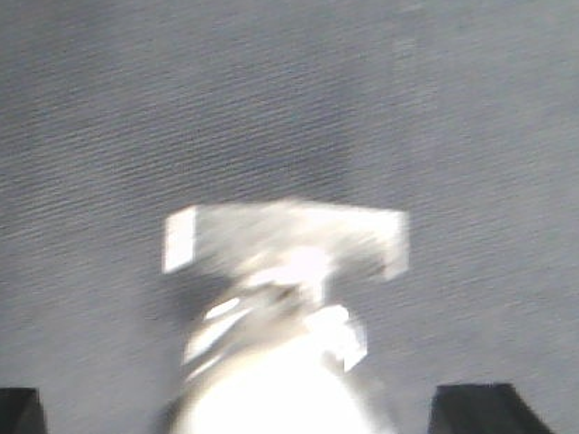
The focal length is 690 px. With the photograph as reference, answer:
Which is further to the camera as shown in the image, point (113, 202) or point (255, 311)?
point (113, 202)

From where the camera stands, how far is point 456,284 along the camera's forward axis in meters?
0.215

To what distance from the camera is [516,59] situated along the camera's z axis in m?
0.215

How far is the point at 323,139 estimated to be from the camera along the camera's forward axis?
0.212 m

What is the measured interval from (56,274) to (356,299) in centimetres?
9.1

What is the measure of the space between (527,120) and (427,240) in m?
0.046

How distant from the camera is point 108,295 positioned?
0.681ft

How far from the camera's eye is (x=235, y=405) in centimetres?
12.6

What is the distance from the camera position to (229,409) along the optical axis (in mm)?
126

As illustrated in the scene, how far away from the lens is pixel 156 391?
0.209 metres

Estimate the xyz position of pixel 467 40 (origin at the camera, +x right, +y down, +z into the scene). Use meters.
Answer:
(0.052, -0.052, 0.214)

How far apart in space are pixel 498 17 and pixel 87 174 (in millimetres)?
131

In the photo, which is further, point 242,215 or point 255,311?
point 242,215

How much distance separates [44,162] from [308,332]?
10.7cm

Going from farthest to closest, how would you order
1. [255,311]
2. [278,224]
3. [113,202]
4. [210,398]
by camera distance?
[113,202]
[278,224]
[255,311]
[210,398]

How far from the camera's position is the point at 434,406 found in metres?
0.107

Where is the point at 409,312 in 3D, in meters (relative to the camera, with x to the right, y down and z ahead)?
(0.036, 0.029, 0.214)

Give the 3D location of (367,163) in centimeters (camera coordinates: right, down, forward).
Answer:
(2.3, -1.6, 21.3)

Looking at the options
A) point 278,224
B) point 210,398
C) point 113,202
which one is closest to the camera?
point 210,398

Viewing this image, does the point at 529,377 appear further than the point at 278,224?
Yes

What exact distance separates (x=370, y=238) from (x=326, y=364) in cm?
7.2

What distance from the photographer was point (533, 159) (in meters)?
0.216
